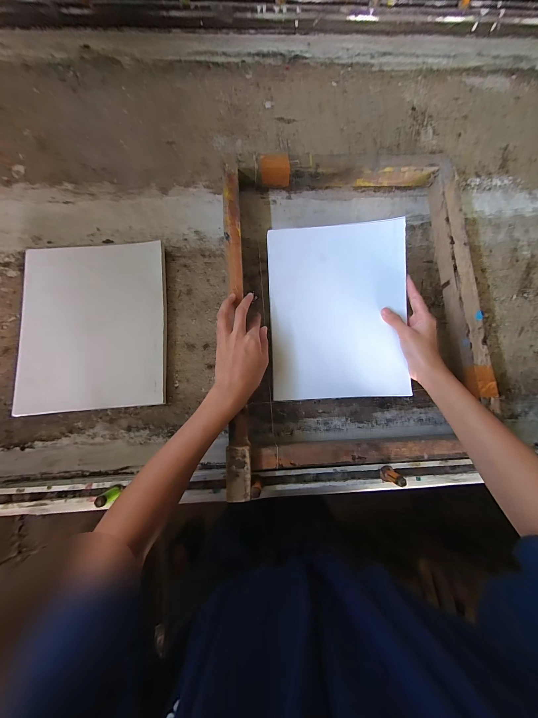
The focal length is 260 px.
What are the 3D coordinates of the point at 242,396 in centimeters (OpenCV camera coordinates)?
(-3.5, 4.9, 33.6)

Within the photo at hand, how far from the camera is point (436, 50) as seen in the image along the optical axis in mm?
544

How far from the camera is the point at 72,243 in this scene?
0.45m

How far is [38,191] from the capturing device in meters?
0.46

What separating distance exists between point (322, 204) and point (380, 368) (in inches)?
12.75

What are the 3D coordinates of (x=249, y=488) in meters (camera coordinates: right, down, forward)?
(-0.025, 0.170, 0.334)

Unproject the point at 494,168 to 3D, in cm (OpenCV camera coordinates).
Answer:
(44.6, -37.6, 50.5)

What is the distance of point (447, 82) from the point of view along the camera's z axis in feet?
1.74

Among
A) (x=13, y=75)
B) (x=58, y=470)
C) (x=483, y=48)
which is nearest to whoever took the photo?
(x=58, y=470)

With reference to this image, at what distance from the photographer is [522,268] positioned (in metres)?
0.47

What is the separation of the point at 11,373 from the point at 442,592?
1170 millimetres

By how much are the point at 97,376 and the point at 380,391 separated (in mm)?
444

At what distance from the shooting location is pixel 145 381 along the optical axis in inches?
15.74

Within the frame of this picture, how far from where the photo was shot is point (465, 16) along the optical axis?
0.53m

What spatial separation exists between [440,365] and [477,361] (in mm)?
101

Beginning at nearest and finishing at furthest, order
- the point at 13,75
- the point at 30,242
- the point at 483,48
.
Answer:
1. the point at 30,242
2. the point at 13,75
3. the point at 483,48

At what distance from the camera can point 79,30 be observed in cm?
51.8

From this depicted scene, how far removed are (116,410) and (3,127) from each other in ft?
1.91

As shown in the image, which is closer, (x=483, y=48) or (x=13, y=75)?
(x=13, y=75)

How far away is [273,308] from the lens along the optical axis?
41.1cm

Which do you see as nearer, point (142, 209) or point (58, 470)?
point (58, 470)

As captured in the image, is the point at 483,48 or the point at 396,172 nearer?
the point at 396,172

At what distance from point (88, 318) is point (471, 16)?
967mm
